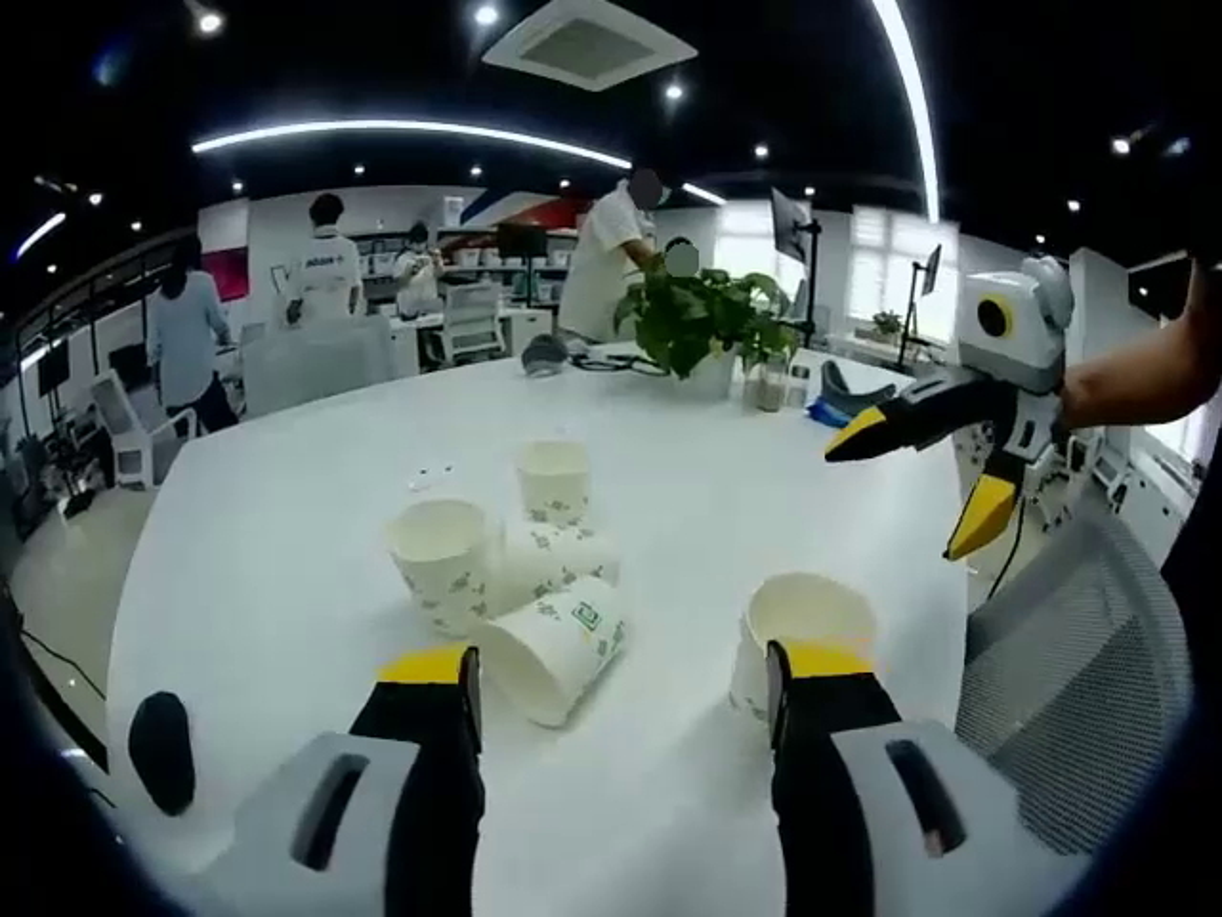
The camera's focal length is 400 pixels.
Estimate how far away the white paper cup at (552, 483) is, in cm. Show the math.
Real span ≈ 6.0 cm
Opposite edges: (520, 483), (589, 483)
Apparent span = 589 - 520 = 69 px
Depth = focal length * real span / apparent span = 400 * 6.0 / 69 = 34.8 cm
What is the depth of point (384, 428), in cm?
63.9
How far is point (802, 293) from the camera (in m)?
2.00
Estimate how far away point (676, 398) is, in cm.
85.5
